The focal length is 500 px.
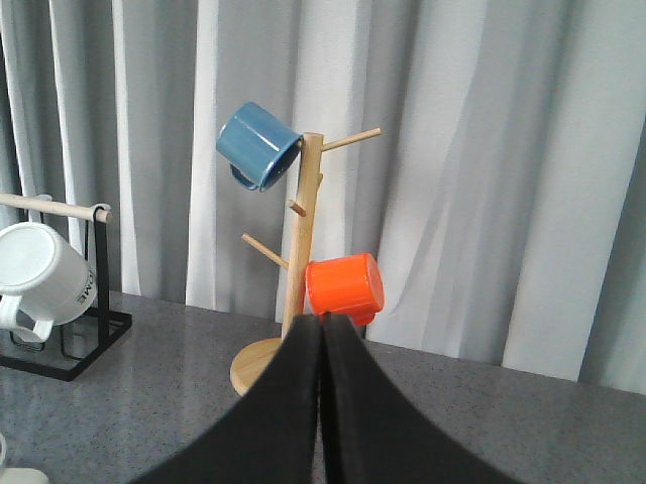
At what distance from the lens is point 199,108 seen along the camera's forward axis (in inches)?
24.87

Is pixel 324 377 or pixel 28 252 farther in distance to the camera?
pixel 28 252

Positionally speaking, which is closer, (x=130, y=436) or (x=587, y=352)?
(x=130, y=436)

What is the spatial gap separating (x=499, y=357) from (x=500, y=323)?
0.163 ft

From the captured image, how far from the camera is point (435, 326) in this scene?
0.674 meters

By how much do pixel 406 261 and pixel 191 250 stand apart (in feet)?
1.002

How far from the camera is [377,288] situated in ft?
1.773

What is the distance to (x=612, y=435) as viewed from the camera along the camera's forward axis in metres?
0.562

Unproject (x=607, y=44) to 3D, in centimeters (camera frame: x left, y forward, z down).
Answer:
(-30.1, 52.5, -19.4)

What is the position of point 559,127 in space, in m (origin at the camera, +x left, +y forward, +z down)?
(-0.274, 0.573, -0.118)

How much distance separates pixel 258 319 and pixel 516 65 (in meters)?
0.468

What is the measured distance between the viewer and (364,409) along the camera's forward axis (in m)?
0.074

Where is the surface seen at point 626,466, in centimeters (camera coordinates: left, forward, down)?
(-31.8, 51.7, 24.5)

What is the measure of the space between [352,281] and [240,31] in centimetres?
33.4

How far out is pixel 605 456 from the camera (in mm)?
528

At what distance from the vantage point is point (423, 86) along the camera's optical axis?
1.900 feet

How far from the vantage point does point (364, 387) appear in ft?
0.264

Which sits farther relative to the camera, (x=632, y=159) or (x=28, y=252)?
(x=632, y=159)

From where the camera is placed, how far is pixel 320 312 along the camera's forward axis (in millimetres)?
525

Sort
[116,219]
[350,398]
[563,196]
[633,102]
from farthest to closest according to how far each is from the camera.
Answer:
[116,219]
[563,196]
[633,102]
[350,398]

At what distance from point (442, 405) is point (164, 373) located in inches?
12.78

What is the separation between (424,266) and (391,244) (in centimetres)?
5.1

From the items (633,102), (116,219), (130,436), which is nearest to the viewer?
(130,436)
